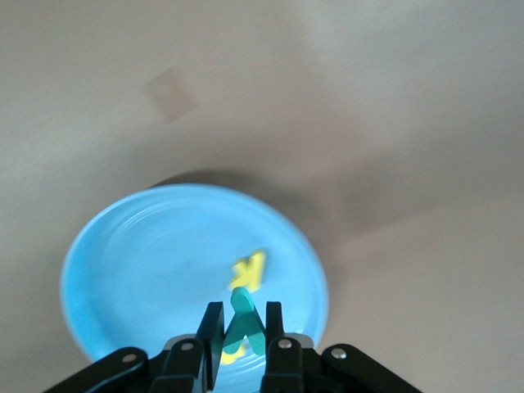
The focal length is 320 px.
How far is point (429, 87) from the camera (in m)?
0.212
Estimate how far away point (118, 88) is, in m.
0.211
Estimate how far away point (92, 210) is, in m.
0.239
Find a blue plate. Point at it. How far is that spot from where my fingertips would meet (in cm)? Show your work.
Where the fingertips would meet: at (244, 320), depth ~ 16.4 cm
Blue plate: at (146, 266), depth ~ 25.0 cm
Ahead = object depth - fingertip depth = 25.0 - 16.4 = 8.6 cm
Right of the fingertips ~ -8.3 cm
Down from the fingertips ~ -1.0 cm
Distance = sqrt(ahead**2 + right**2 + down**2) = sqrt(8.6**2 + (-8.3)**2 + (-1.0)**2) = 12.0 cm
